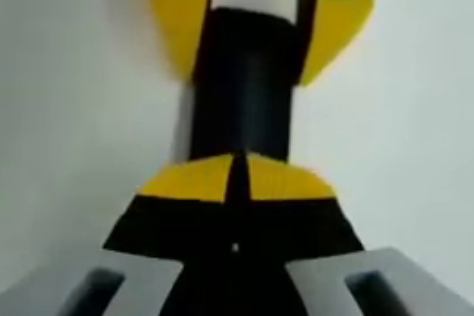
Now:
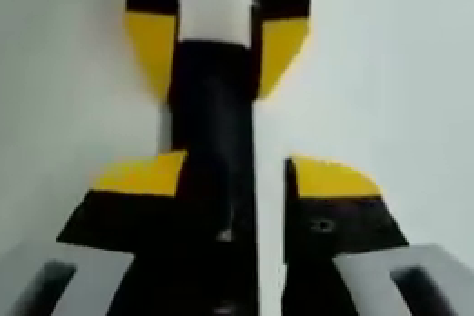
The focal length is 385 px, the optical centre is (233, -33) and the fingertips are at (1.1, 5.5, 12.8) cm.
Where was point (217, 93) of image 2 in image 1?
[250, 72]
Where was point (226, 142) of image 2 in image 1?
[256, 128]
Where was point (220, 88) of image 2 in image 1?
[255, 66]
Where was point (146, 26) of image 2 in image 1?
out of view
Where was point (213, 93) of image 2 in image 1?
[246, 71]
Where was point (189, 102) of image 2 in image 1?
[218, 80]
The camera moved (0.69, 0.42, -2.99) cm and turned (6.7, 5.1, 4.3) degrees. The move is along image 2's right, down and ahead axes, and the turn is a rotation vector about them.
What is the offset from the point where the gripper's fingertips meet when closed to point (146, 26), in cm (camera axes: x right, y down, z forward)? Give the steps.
Match in image 1: out of view, so can't triangulate
Depth by eye: about 15.2 cm
Right of the camera = (x - centre x) * depth / focal length = (146 - 233) * 15.2 / 385 = -3.4 cm
Down from the camera = (y - centre y) * depth / focal length = (26 - (-33)) * 15.2 / 385 = 2.3 cm
Offset = (right, down, depth) - fingertips = (-3.4, 2.3, 15.2) - (1.1, 5.5, 12.8) = (-4.5, -3.2, 2.4) cm
Between the fingers? no
